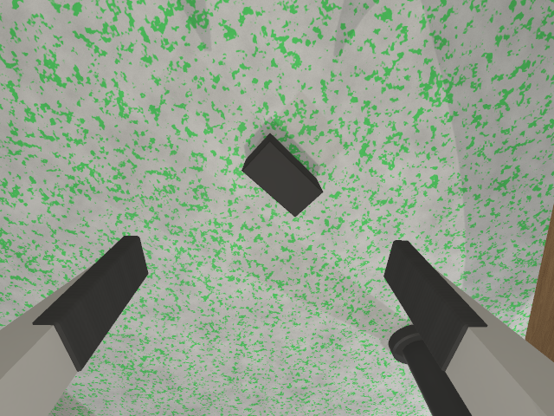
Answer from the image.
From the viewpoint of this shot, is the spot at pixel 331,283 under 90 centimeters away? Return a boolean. true
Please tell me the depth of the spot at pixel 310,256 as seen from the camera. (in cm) Close to 36.9 centimeters.
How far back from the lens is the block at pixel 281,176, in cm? Roughly 25.9 centimeters.
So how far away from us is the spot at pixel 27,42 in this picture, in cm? I'd estimate 24.5 centimeters.
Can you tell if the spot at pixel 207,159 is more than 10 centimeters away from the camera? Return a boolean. true
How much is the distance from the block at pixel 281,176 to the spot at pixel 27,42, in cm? Looks like 29.3 centimeters.
